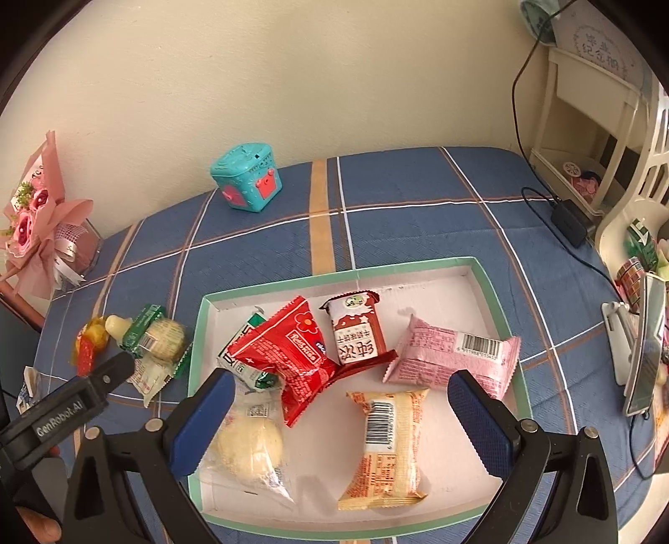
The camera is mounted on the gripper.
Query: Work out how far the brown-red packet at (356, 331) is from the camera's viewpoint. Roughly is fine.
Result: It's 21cm away.
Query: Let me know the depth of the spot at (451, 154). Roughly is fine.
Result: Roughly 38cm from the viewpoint.
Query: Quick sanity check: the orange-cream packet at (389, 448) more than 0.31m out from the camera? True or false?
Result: False.
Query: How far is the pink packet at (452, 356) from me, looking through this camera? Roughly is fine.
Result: 18cm, roughly.
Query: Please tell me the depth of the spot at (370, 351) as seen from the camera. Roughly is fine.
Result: 20cm from the camera.
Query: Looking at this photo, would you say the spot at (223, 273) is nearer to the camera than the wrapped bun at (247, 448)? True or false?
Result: False.
